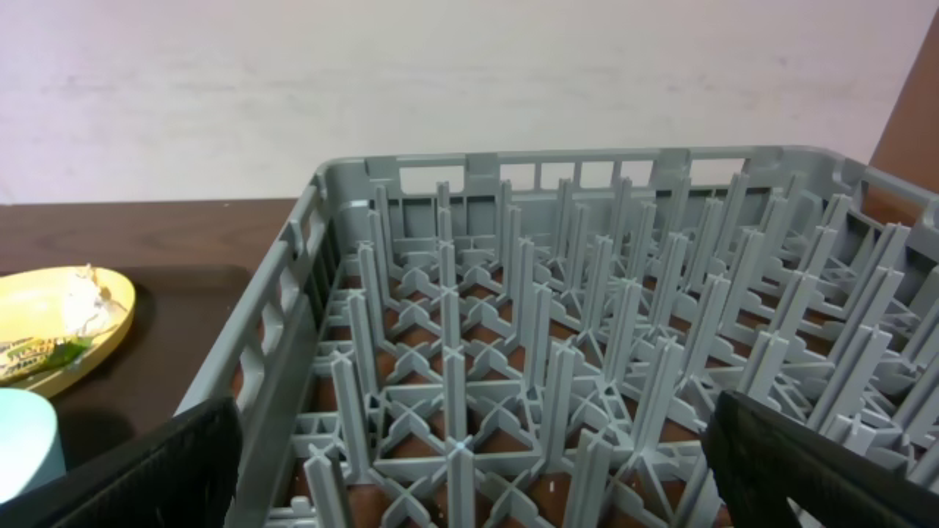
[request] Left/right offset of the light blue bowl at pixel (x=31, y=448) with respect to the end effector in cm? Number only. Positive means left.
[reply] 21.9
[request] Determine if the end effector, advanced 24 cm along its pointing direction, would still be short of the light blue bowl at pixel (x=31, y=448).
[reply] No.
